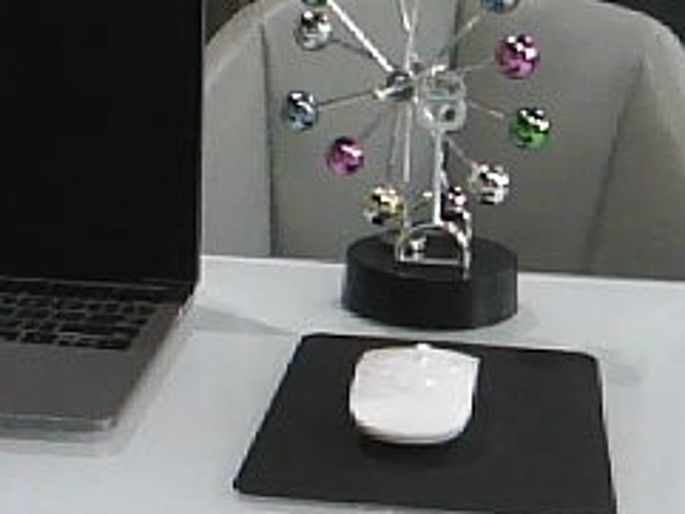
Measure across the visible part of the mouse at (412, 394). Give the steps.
Actual size ≈ 5.6 cm
Endpoints: (351, 394), (473, 394)
Apparent size = 473 - 351 = 122 px
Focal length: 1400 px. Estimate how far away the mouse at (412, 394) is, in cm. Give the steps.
Distance from the camera = focal length · actual size / apparent size = 1400 · 5.6 / 122 = 64.3 cm
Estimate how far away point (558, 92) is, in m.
1.015
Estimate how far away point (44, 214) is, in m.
0.804
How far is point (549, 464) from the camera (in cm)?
62.4
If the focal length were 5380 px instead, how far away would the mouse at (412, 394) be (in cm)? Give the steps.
Distance from the camera = focal length · actual size / apparent size = 5380 · 5.6 / 122 = 247.0 cm
